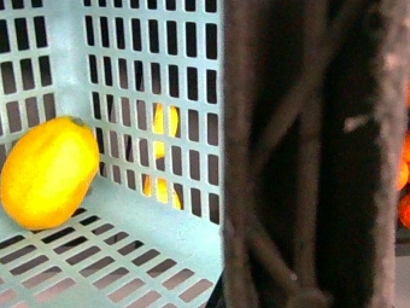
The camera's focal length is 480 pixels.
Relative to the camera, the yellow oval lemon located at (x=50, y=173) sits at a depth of 313 mm.
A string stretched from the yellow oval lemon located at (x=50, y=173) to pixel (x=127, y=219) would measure 62 mm.
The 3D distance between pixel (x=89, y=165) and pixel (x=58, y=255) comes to 61 mm.
